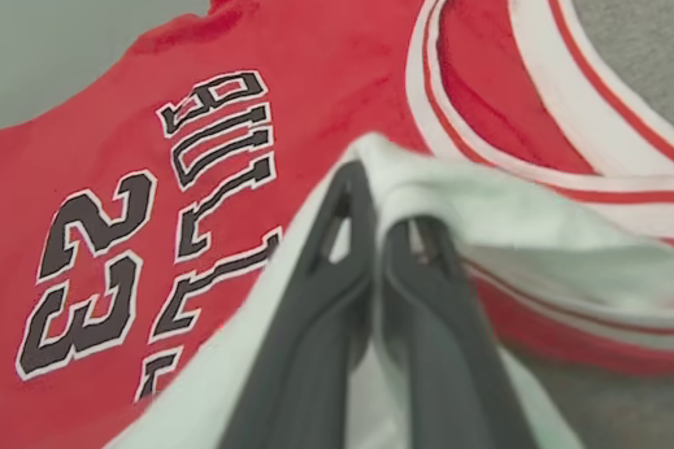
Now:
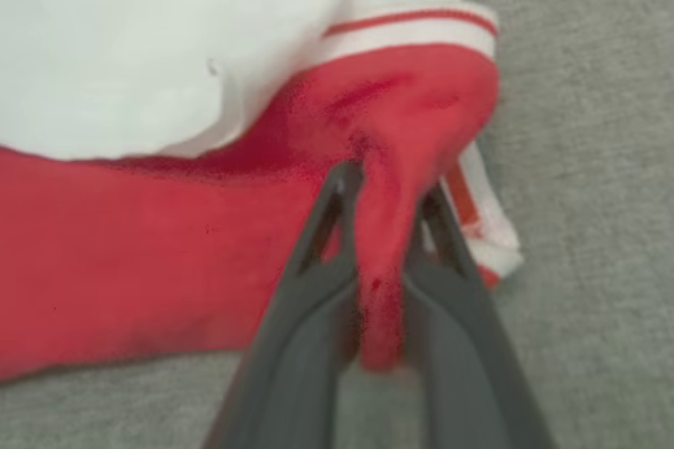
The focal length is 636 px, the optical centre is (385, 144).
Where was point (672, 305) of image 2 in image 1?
out of view
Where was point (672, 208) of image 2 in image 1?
out of view
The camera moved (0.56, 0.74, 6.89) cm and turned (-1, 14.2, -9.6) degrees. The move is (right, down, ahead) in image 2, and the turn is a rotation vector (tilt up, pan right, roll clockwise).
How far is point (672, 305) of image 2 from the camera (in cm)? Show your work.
In image 1: out of view, so can't triangulate
Depth by eye ~ 10.2 cm
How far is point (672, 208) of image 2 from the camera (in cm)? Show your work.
In image 1: out of view, so can't triangulate
Depth by eye ~ 11.0 cm
